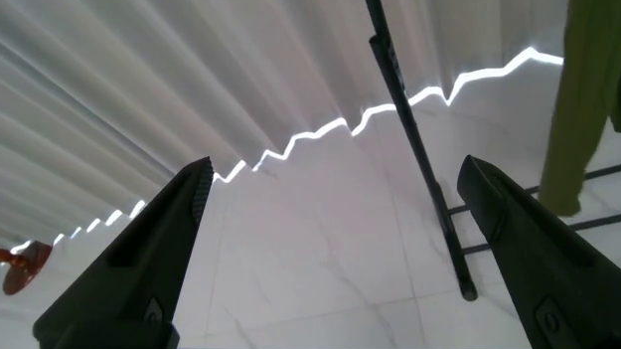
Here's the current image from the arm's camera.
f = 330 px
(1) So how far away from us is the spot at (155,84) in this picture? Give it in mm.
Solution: 1262
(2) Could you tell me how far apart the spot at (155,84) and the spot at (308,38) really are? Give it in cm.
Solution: 63.0
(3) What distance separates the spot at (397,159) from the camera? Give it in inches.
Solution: 50.7
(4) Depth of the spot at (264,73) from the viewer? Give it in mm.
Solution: 1284
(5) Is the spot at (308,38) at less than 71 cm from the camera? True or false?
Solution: False
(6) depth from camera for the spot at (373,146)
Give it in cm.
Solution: 137.8
